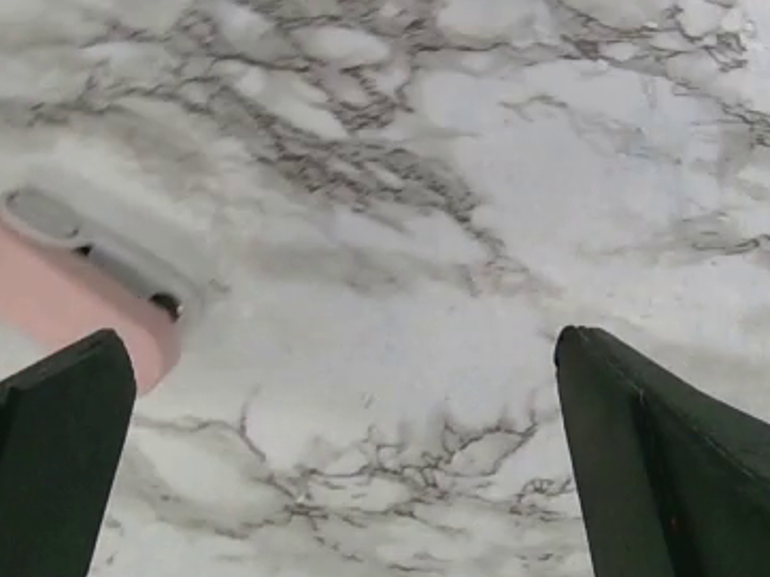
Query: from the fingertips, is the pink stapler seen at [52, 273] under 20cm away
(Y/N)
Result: Y
